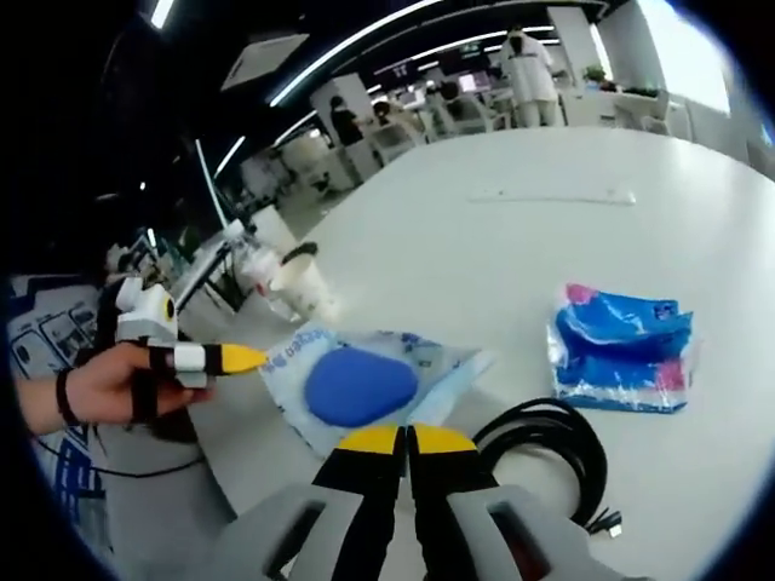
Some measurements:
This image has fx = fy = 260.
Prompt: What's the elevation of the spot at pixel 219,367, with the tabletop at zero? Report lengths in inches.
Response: 3.9

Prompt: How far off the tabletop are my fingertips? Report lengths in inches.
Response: 2.9

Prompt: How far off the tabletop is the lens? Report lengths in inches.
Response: 7.7

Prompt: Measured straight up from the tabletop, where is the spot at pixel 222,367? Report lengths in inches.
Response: 3.8

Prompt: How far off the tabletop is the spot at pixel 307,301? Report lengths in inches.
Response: 1.9

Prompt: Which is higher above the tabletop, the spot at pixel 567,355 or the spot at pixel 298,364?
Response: spot at pixel 298,364

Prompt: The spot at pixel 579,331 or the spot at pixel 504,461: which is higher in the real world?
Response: spot at pixel 579,331

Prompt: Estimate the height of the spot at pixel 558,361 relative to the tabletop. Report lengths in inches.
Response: 0.7

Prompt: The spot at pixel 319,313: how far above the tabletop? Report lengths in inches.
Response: 0.9

